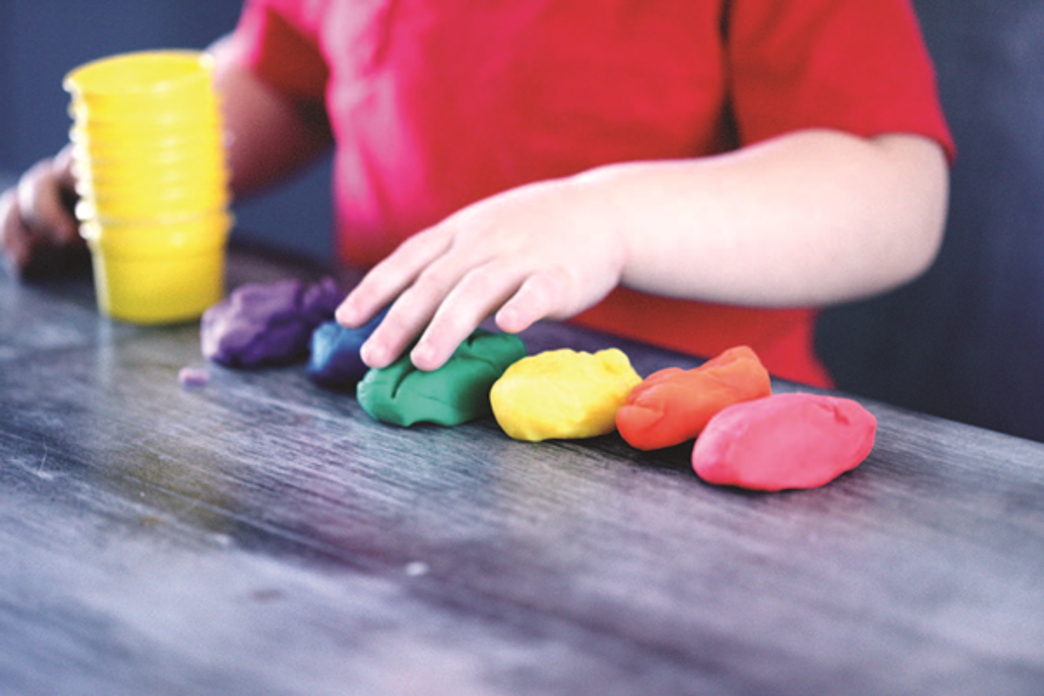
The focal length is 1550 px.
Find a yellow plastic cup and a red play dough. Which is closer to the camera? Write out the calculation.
Yellow plastic cup: pixel (145, 138), depth ≈ 68.3 cm
Red play dough: pixel (783, 442), depth ≈ 51.9 cm
Comparison: 51.9 < 68.3
Answer: red play dough
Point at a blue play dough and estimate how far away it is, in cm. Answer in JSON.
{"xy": [340, 352], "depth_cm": 60.4}
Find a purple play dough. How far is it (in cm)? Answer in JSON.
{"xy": [267, 322], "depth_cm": 63.9}
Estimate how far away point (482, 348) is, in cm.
59.4
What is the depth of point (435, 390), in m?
0.569
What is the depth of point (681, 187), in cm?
66.1
